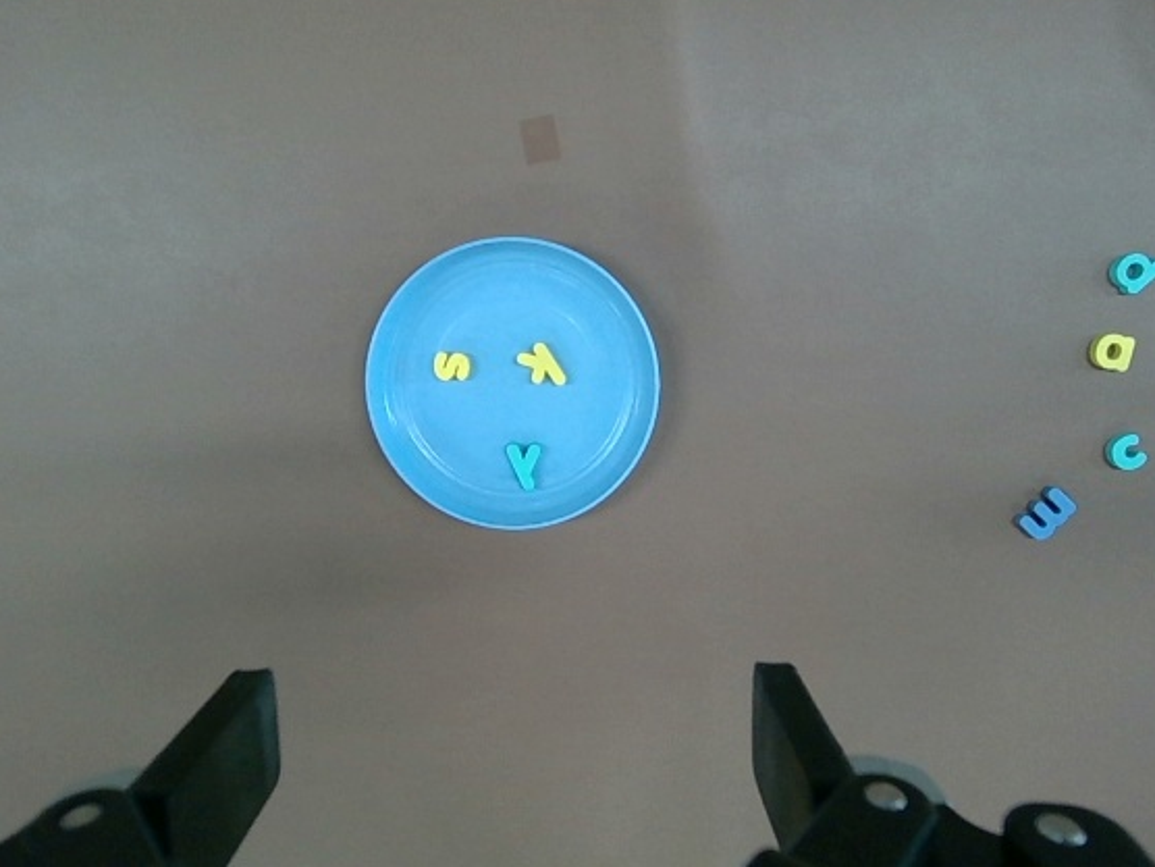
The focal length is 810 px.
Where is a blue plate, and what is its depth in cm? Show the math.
Location: (605, 296)
Edge pixels: (408, 279), (617, 487)
Size in the image = sqrt((617 - 408)**2 + (487 - 279)**2) = 295 px
Real size ~ 19.9 cm
Distance = focal length * real size / size in the image = 810 * 19.9 / 295 = 54.6 cm
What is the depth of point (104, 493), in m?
0.579
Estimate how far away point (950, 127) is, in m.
0.538
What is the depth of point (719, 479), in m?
0.570
